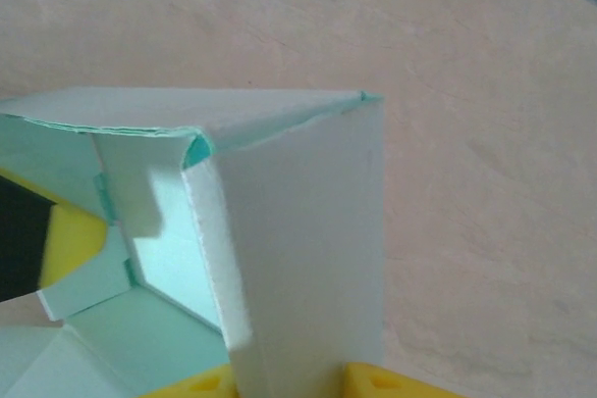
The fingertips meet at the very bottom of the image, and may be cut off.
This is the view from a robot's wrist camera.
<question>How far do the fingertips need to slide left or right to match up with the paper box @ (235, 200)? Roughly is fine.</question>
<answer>That's 1 centimetre left.</answer>
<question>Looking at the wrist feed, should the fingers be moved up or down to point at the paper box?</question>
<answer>Head up to aim at the paper box.</answer>
